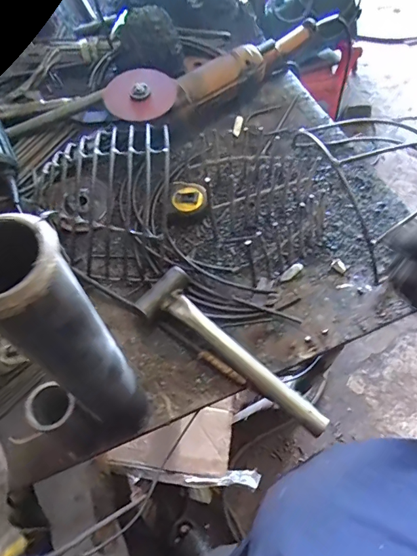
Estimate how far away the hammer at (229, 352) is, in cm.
45.7
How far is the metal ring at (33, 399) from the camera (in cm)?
35.3
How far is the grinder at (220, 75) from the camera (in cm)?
63.8
